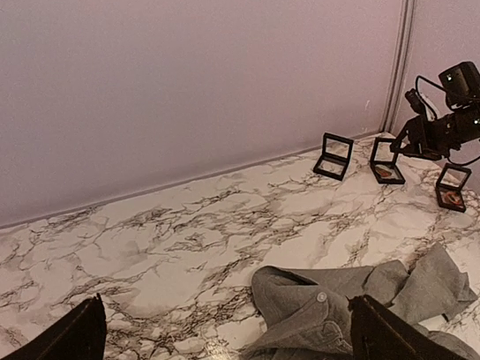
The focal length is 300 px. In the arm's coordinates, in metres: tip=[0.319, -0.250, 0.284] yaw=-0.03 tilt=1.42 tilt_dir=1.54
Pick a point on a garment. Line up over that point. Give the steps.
Garment: pixel (302, 303)
Spot straight below the gripper: below the image
Error right in the image ~ 0.090 m
Error up in the image ~ 0.129 m
Image right, in the arm's axes = (cos(yaw), sin(yaw)) = (cos(-0.03), sin(-0.03)) = (1.000, -0.030)
Image up, in the arm's axes = (-sin(yaw), cos(yaw)) = (0.030, 1.000)
Move = error right * image right + error up * image up = 0.090 * (1.000, -0.030) + 0.129 * (0.030, 1.000) = (0.094, 0.126) m
Goal = tip + move = (0.319, -0.250) + (0.094, 0.126) = (0.413, -0.124) m
Distance to move = sqrt(0.094**2 + 0.126**2) = 0.157 m
Lined up to begin with (within 0.02 m)? 0.157 >= 0.02, so no
